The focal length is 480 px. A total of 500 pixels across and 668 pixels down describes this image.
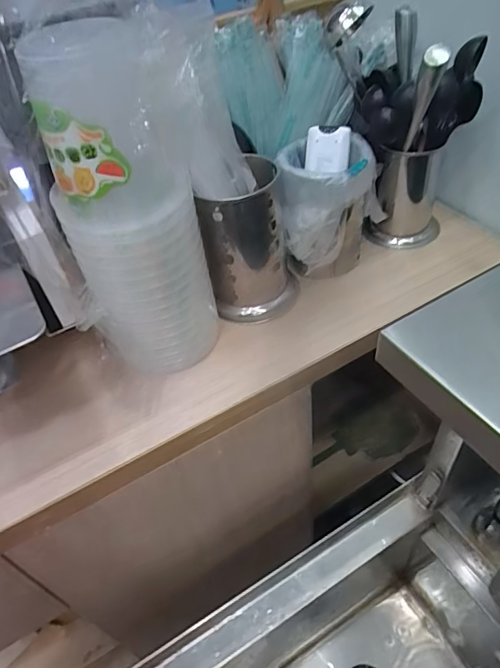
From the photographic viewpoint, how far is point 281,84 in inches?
25.83

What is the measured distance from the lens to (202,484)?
558 mm

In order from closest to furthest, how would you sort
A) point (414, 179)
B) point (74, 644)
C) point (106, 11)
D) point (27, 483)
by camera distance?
1. point (106, 11)
2. point (27, 483)
3. point (414, 179)
4. point (74, 644)

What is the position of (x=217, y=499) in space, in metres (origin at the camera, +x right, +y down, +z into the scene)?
(-0.041, 0.207, 0.597)

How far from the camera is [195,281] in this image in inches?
19.09

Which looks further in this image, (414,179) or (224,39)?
(414,179)

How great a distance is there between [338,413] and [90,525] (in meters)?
0.645

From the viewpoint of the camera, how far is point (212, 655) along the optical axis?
17.49 inches

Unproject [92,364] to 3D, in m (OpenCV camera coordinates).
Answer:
(-0.183, 0.036, 0.553)

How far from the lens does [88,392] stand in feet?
1.726

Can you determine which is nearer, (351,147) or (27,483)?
(27,483)

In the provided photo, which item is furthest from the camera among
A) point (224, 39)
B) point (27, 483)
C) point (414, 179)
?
point (414, 179)

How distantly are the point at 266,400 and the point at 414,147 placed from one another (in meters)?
0.368

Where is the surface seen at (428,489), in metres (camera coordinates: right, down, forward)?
(0.187, 0.162, 0.500)

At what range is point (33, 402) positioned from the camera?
0.526 meters

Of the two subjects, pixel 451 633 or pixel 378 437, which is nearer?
pixel 451 633

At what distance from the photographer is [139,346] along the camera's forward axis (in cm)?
49.4

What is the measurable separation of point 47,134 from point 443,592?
706mm

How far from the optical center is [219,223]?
1.637 ft

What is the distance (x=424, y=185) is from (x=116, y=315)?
47.0 cm

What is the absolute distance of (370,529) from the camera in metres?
0.512

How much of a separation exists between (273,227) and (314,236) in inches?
2.65

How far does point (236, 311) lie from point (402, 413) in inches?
21.09
